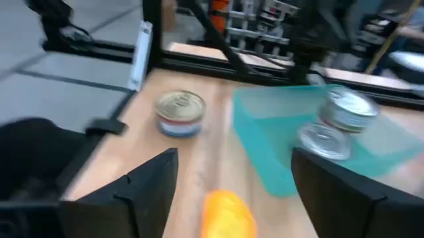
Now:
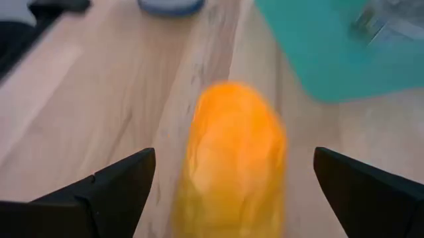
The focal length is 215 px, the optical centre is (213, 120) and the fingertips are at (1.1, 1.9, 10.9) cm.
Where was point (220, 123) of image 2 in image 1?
[219, 216]
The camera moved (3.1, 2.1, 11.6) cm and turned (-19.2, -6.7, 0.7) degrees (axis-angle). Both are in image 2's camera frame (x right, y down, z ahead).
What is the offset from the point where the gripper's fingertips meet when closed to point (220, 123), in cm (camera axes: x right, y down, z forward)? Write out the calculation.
Same point in image 1: (219, 216)
Lens distortion: small
With the camera's turn undone = (219, 216) rotated by (19.2, 6.7, -0.7) degrees = (244, 139)
Parallax in x = 244 - 220 = 24 px
Pixels from centre = 244 - 213 = 31 px
Depth = (focal length · move right - pixels from centre · move ahead) / parallax = (215 · 3.1 - 31 · 11.6) / 24 = (666.5 - 359.6) / 24 = 306.9 / 24 = 12.8 cm
Right of the camera = (x - centre x) · depth / focal length = (220 - 213) · 12.8 / 215 = 0.4 cm
Down from the camera = (y - centre y) · depth / focal length = (123 - 120) · 12.8 / 215 = 0.2 cm
Offset = (right, down, depth) - fingertips = (0.4, 0.2, 12.8) - (1.1, 1.9, 10.9) = (-0.7, -1.7, 1.9) cm
Between the fingers? no
